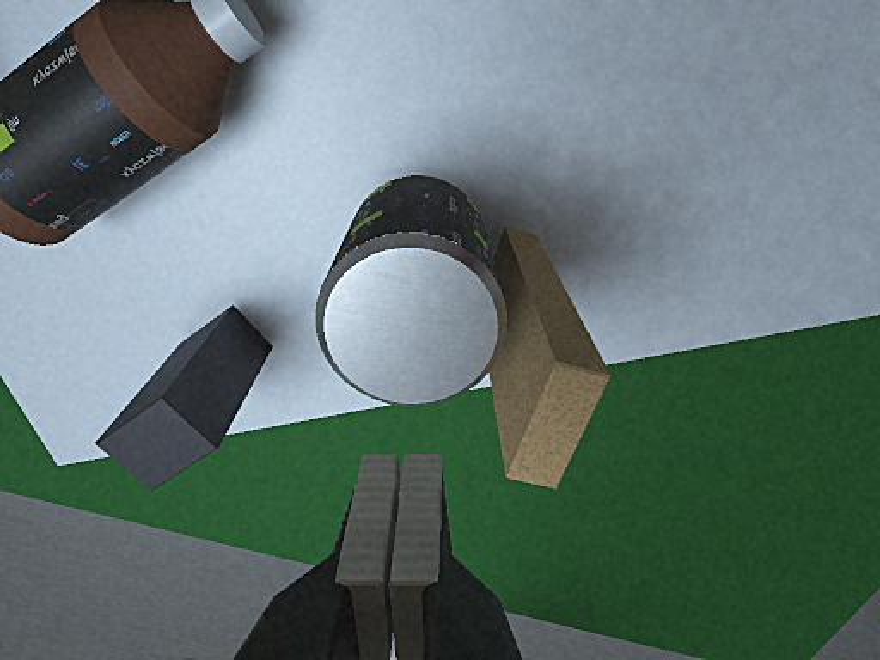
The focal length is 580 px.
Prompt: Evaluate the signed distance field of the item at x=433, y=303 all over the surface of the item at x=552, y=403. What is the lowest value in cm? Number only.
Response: 0.5

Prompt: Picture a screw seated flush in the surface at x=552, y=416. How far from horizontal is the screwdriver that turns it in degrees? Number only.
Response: 90

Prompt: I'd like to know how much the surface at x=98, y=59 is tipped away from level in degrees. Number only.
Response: 19

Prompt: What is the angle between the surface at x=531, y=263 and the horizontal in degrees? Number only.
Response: 90

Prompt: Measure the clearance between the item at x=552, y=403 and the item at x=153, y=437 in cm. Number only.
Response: 12.4

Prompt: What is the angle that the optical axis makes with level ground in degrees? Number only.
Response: 64

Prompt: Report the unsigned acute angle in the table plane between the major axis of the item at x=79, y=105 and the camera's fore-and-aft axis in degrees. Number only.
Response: 60

